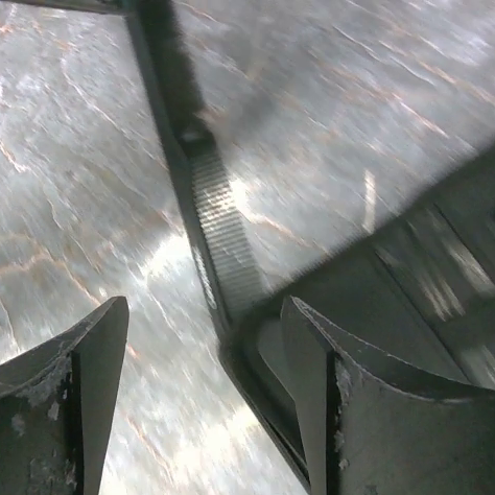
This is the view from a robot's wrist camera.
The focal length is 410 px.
fingertips to the comb at pixel <218, 224>, forward component along the gripper's axis only? [m]

0.064 m.

Sideways, where's the comb at pixel <218, 224> compared to the fingertips? [m]

0.007 m right.

